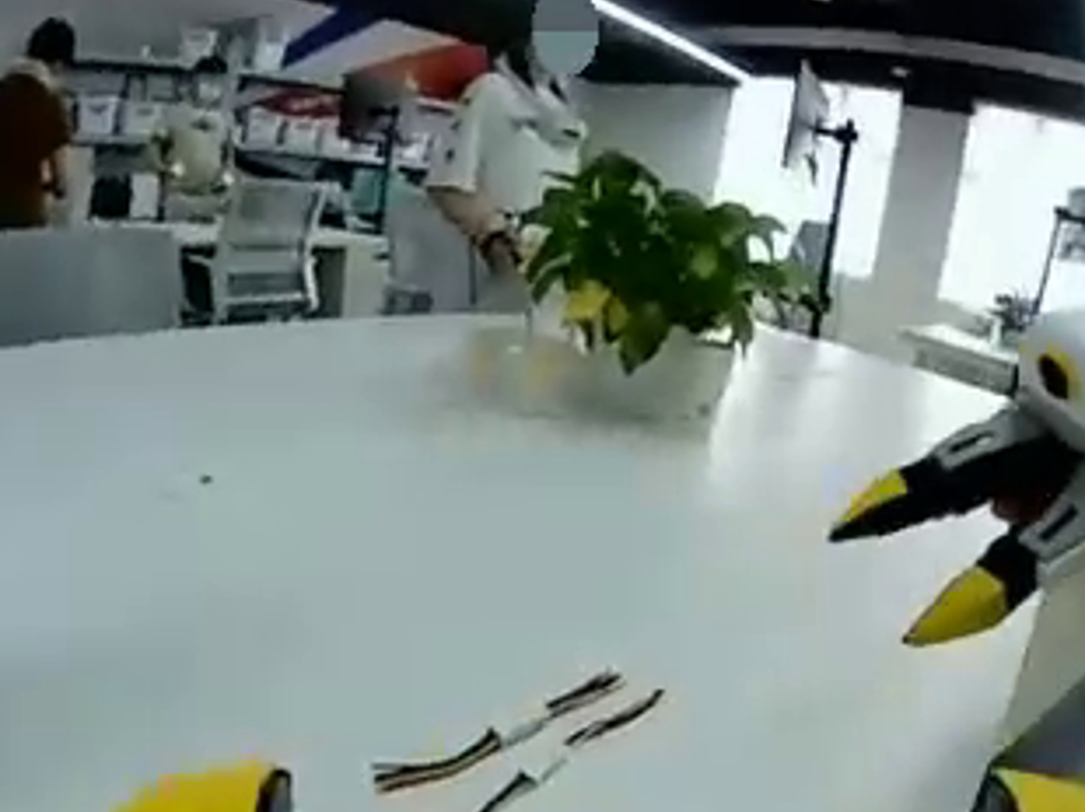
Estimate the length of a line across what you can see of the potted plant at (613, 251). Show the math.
True size ≈ 31.7 cm
Edges: (543, 196), (735, 347)
Size in the image = sqrt((735 - 543)^2 + (347 - 196)^2) = 244 px
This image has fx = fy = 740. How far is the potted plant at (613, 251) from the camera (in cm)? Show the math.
Distance = focal length * true size / size in the image = 740 * 31.7 / 244 = 96.1 cm
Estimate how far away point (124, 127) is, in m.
4.012
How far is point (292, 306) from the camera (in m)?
2.892
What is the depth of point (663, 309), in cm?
90.9
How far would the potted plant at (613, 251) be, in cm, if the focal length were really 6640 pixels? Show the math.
Distance = focal length * true size / size in the image = 6640 * 31.7 / 244 = 862.7 cm
